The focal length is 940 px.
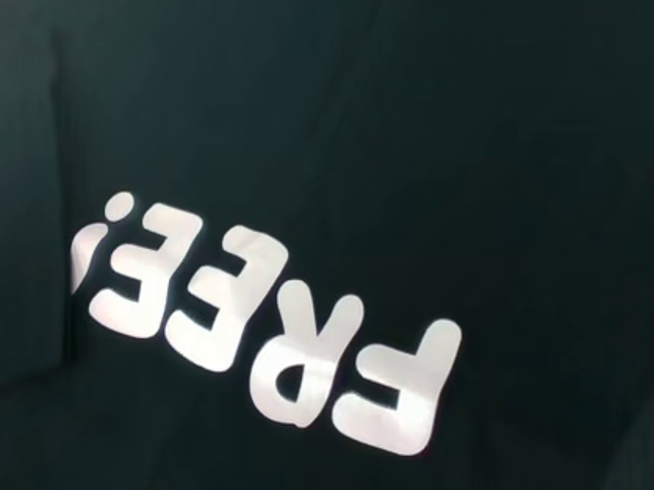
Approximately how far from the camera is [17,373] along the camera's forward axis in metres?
0.377

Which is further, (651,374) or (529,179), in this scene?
(529,179)

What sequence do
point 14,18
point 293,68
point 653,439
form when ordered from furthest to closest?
1. point 14,18
2. point 293,68
3. point 653,439

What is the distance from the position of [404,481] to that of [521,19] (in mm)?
169

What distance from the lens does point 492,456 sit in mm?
290

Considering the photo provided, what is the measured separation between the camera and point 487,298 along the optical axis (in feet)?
1.016

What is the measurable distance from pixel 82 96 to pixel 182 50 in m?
0.053

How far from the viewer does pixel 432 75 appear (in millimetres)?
353

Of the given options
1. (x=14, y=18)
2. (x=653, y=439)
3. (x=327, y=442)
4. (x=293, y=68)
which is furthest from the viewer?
(x=14, y=18)

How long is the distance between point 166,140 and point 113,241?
48 mm

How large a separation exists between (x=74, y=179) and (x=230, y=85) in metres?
0.080

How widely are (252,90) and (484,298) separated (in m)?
0.138

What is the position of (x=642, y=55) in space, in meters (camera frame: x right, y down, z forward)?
(0.106, -0.064, 0.321)

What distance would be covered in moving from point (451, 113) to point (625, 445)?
131 millimetres

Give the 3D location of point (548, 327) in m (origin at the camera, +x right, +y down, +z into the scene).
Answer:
(0.069, 0.026, 0.298)

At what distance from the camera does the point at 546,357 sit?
294 mm

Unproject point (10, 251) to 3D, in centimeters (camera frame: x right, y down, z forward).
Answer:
(-13.5, 0.3, 40.4)

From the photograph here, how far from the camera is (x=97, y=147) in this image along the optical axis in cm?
40.9

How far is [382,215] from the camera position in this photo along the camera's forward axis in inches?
13.30

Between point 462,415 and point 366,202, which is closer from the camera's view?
point 462,415

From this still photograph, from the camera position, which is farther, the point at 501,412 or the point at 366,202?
the point at 366,202

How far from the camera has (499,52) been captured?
344 millimetres

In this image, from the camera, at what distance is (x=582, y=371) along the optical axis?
28.8 cm
